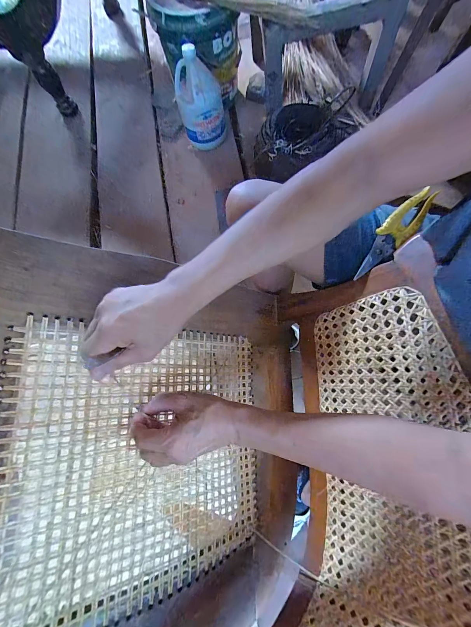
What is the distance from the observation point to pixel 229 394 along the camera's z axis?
452mm

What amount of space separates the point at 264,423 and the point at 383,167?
0.289m

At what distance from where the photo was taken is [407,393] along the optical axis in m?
0.363

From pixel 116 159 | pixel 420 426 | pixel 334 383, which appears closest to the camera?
pixel 420 426

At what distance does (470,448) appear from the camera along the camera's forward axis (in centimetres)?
23.7

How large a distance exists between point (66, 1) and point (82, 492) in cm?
211.4

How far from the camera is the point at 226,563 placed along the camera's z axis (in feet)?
1.286

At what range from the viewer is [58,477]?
0.290 m

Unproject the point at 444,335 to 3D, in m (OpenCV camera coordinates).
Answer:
(0.257, 0.027, 0.337)

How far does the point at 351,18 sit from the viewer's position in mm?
737

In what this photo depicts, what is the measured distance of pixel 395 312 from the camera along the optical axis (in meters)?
0.387

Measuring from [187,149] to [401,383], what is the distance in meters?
1.032

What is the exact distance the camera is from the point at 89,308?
1.131ft

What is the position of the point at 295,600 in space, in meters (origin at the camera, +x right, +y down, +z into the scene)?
(0.081, 0.392, 0.374)

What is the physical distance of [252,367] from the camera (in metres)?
0.496

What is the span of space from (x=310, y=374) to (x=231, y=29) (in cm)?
111.2

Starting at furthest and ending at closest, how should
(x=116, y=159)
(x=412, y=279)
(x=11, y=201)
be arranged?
(x=11, y=201)
(x=116, y=159)
(x=412, y=279)

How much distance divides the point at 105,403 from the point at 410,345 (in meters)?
0.400

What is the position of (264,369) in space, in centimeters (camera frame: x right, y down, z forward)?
(5.3, 10.4, 51.0)

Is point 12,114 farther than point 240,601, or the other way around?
point 12,114

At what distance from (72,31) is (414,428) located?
2.114 meters

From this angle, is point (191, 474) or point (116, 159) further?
point (116, 159)

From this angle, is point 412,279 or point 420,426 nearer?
point 420,426
